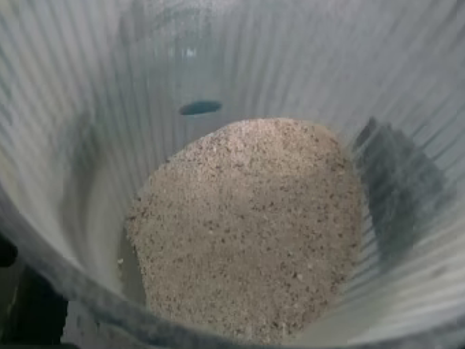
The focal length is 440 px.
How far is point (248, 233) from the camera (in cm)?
15.5
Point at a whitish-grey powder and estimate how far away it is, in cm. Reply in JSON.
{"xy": [244, 219], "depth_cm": 15.6}
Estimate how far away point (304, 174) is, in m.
0.163
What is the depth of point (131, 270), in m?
0.145
